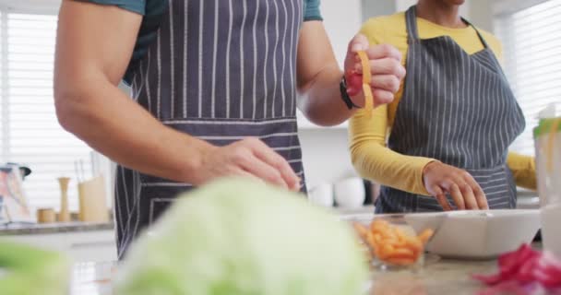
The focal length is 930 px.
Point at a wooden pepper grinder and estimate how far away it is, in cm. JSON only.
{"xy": [64, 200], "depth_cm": 467.3}
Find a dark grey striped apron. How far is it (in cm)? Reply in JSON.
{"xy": [455, 119], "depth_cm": 265.3}
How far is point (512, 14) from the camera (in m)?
5.25
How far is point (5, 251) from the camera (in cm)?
111.6
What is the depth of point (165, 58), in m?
2.08
